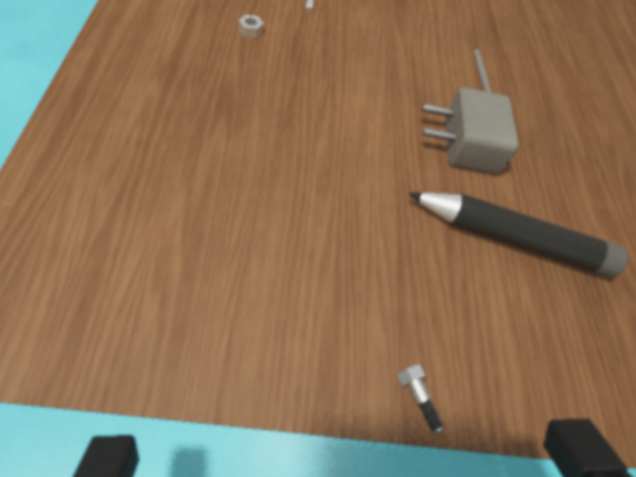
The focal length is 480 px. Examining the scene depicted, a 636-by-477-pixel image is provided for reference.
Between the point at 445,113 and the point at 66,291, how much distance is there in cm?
20.4

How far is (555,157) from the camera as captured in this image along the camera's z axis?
27.5cm

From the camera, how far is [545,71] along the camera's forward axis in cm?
32.2

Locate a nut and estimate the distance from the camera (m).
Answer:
[250, 27], 0.285 m

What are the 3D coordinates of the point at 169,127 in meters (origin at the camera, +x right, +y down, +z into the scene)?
(-0.075, -0.056, 0.240)

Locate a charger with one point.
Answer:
[476, 131]

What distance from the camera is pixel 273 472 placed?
0.16m

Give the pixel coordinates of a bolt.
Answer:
(422, 395)

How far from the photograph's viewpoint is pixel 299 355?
0.19 metres

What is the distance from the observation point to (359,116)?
0.878 feet

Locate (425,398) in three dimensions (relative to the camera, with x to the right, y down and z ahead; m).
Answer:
(0.039, 0.059, 0.177)

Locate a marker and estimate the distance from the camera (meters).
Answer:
(527,233), 0.221 meters

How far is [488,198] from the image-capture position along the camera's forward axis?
0.816 feet

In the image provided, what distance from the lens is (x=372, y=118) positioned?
0.882 feet

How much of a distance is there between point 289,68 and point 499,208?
0.14 meters

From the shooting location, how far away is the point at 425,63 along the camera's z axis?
0.30 metres
